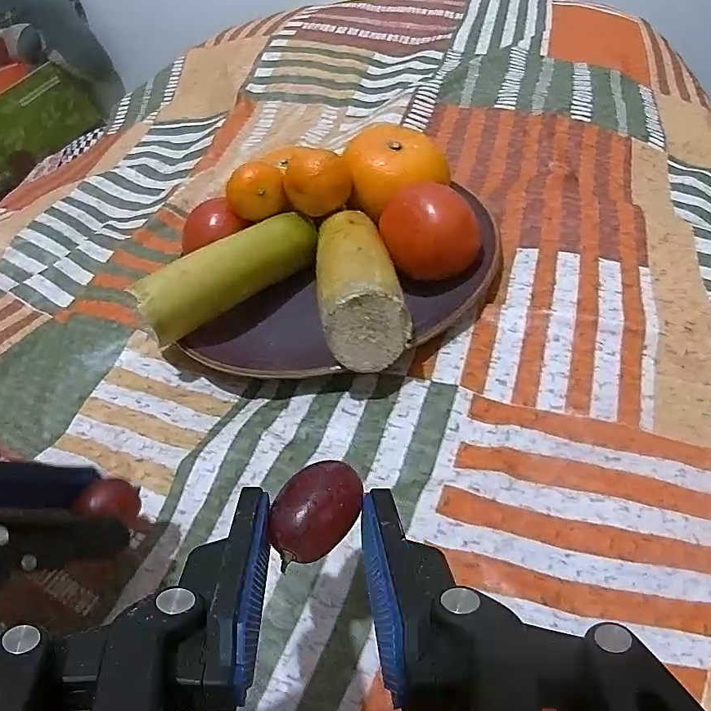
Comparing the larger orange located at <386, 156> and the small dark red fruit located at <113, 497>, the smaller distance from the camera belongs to the small dark red fruit.
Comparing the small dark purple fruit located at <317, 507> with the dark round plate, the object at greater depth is the dark round plate.
